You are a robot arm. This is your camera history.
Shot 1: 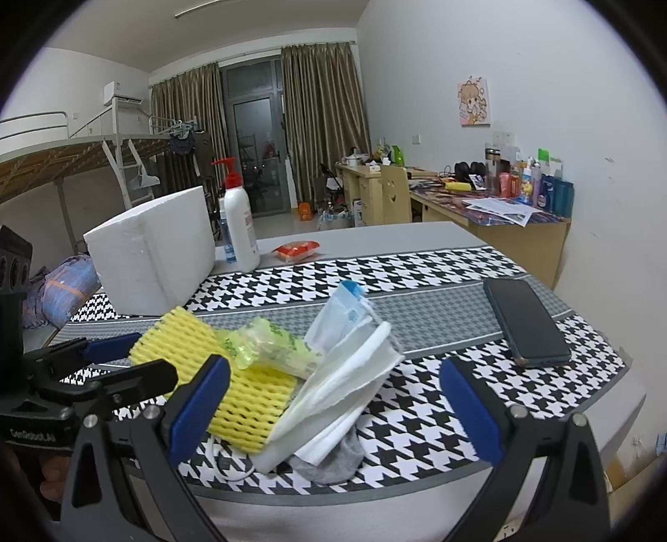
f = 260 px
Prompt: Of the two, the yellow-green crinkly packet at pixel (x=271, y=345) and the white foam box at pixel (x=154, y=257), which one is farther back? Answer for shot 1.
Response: The white foam box.

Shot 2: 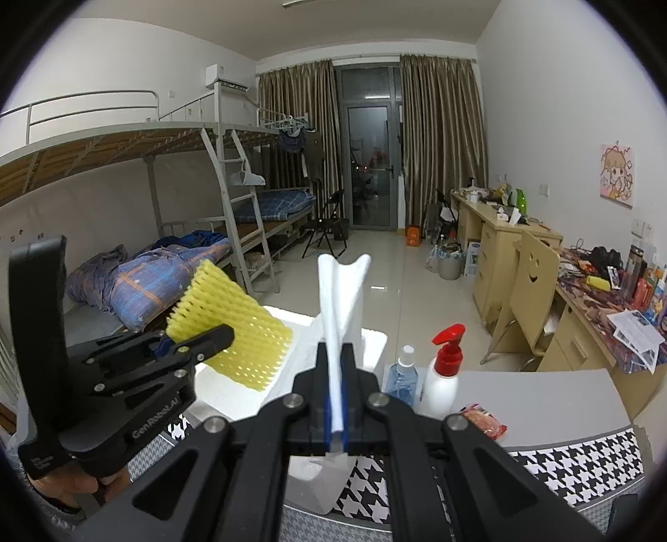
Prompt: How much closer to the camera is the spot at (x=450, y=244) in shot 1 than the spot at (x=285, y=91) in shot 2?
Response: 257.2 cm.

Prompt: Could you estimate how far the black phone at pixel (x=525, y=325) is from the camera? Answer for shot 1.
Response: 22.2 cm.

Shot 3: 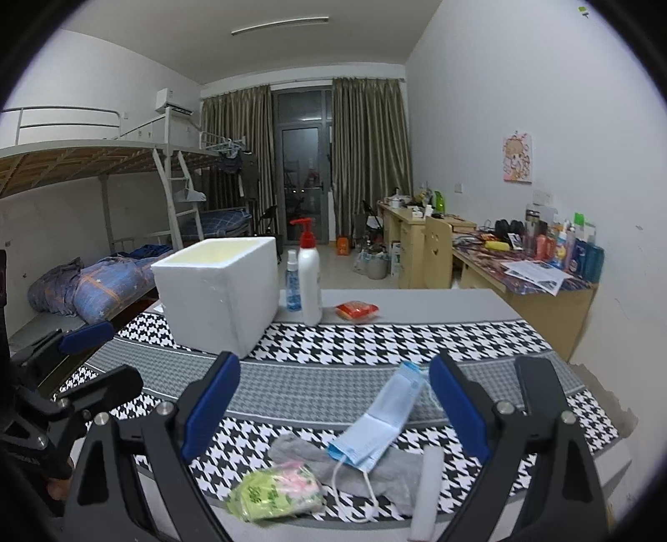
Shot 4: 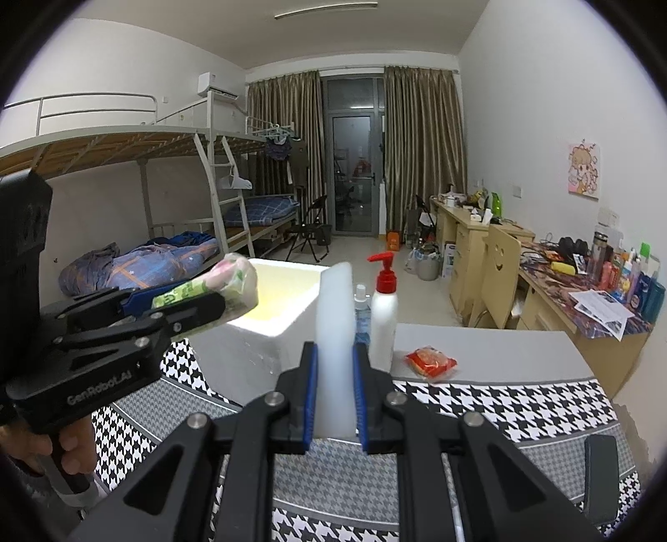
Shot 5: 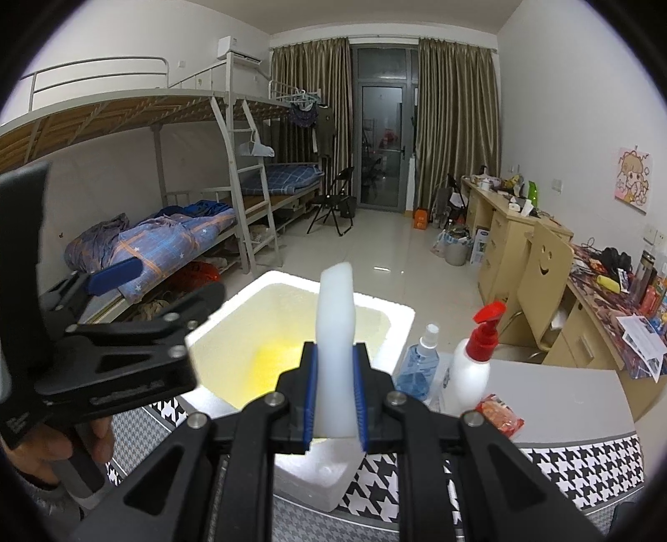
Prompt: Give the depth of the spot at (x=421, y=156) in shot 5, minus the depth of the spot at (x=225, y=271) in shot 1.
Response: 254.9 cm.

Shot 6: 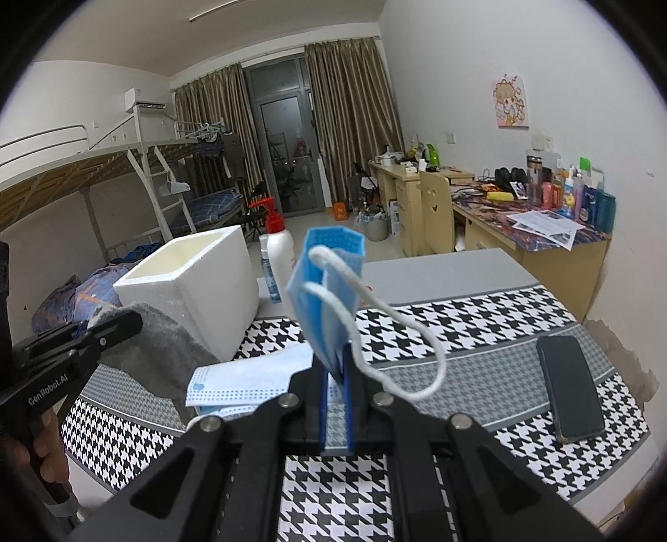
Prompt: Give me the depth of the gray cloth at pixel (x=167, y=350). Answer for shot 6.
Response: 17.4 cm.

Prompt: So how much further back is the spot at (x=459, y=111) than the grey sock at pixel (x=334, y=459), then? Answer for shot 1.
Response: 106.2 cm.

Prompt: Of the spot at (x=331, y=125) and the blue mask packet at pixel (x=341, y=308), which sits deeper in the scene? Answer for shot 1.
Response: The spot at (x=331, y=125).

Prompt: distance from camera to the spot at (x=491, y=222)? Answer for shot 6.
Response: 67.6 cm.

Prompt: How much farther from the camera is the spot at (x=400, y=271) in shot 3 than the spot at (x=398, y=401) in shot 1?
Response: 206.1 cm.

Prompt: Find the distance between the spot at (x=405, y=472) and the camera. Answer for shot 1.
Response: 13.4 cm.

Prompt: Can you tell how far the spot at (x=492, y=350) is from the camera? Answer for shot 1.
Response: 21.9 cm.

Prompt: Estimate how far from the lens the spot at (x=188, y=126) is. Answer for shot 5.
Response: 199.8 cm.

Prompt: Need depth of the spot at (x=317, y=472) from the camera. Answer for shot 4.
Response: 23.8 cm.

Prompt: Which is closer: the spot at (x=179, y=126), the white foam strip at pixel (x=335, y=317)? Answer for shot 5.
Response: The white foam strip at pixel (x=335, y=317).

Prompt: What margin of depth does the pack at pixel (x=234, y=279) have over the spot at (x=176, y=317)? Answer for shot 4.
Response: 3.1 cm.

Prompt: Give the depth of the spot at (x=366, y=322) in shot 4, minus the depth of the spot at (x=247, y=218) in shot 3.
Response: -311.5 cm.

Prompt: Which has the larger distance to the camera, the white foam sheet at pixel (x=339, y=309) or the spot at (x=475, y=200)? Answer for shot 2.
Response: The spot at (x=475, y=200).

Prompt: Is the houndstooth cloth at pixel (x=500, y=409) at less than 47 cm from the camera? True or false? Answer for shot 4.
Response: True.

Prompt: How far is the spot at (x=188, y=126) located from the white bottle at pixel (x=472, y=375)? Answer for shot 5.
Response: 301.0 cm.

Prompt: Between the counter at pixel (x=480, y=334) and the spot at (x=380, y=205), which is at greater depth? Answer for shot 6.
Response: The spot at (x=380, y=205).

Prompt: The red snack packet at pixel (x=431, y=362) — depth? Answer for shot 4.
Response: 37.4 cm.

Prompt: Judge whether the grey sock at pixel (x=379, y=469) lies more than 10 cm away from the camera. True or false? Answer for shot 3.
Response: True.

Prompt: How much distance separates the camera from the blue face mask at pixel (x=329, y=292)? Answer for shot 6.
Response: 8.3 cm.

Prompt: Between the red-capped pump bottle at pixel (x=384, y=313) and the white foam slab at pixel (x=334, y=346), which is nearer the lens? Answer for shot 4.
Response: The white foam slab.

